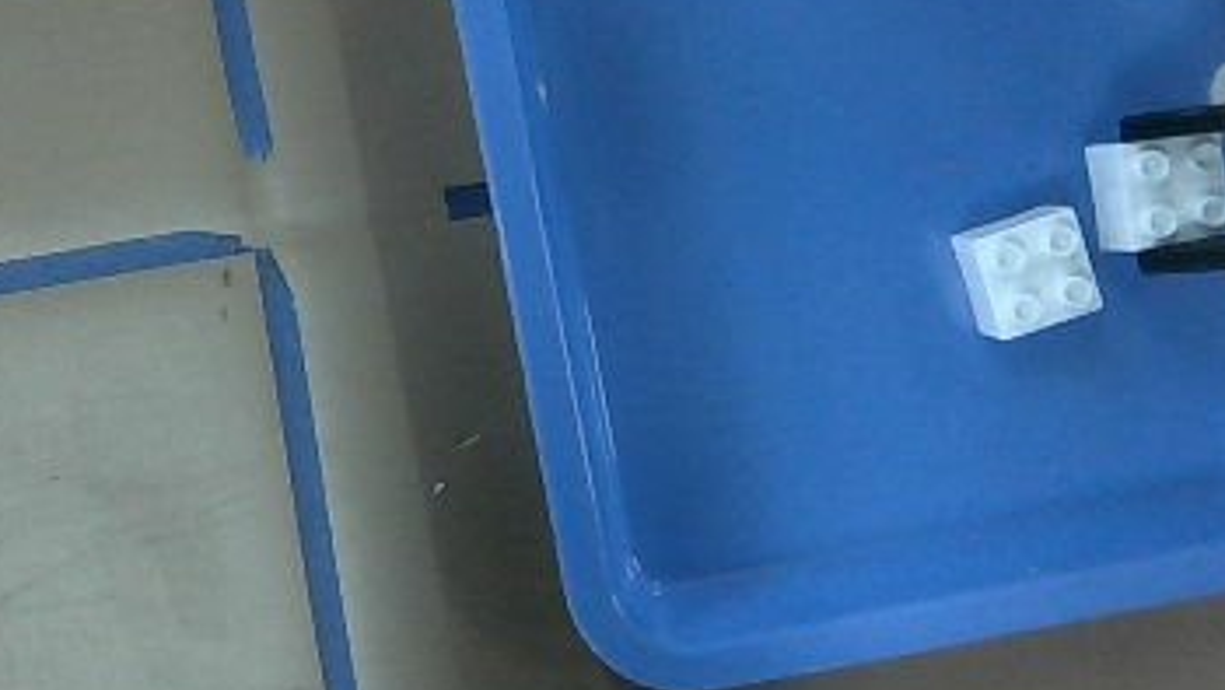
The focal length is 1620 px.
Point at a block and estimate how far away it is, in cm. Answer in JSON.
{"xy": [1023, 264], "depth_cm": 48.9}
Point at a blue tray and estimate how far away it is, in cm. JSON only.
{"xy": [806, 12], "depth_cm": 50.3}
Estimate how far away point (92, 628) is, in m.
0.516
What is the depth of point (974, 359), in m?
0.511
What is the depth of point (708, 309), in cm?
50.9
